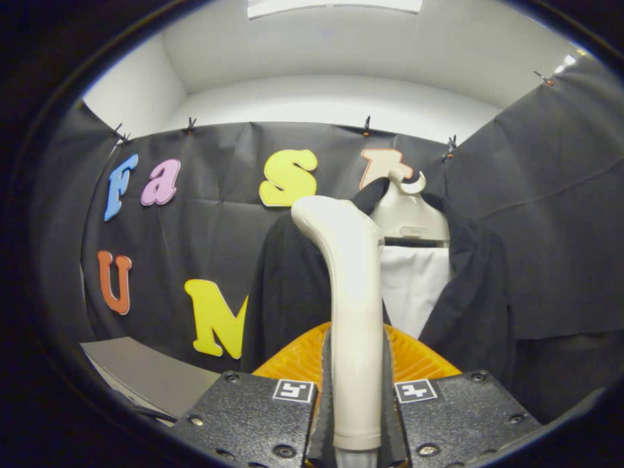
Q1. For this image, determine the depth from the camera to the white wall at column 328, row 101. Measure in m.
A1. ~0.848 meters.

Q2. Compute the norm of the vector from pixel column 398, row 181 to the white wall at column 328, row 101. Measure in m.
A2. ~0.846 meters.

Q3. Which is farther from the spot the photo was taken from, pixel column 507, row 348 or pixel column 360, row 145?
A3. Pixel column 360, row 145.

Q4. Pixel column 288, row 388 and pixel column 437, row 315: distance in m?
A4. ~0.207 meters.

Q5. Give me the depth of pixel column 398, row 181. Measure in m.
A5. ~0.290 meters.

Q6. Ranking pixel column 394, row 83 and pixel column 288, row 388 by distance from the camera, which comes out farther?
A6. Pixel column 394, row 83.

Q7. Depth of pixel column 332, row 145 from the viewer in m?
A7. ~0.673 meters.

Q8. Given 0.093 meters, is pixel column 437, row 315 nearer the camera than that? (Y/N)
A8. N.

